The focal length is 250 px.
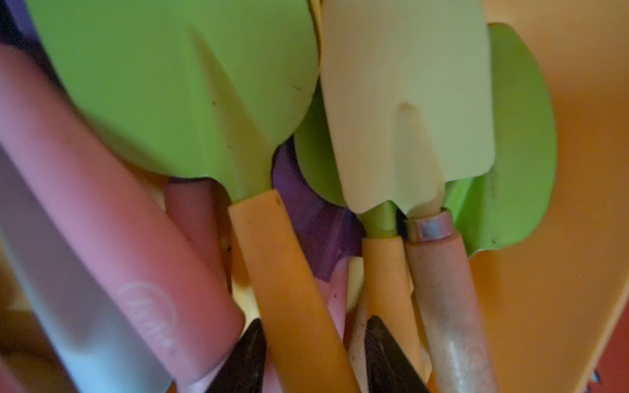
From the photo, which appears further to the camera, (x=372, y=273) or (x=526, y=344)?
(x=526, y=344)

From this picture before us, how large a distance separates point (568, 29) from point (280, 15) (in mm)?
115

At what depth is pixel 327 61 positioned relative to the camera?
84 millimetres

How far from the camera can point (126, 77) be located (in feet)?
0.229

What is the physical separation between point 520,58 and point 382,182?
7.8 cm

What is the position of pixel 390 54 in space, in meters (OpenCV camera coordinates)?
(0.027, -0.047, 0.087)

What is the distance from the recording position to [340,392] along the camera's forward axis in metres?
0.068

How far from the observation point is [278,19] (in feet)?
0.248

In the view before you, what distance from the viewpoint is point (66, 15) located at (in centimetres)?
6.3

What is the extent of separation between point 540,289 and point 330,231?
0.105 meters

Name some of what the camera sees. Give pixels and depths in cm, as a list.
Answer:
- green shovel (199, 99): 7.5 cm

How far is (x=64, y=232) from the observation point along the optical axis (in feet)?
0.218

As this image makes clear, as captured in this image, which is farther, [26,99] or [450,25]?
[450,25]

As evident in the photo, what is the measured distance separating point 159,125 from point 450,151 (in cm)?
10.5

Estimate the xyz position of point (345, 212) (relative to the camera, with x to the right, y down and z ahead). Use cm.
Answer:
(1.3, 0.6, 10.9)

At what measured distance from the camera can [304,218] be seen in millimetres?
105

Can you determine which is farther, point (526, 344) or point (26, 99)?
point (526, 344)

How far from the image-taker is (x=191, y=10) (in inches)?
2.73
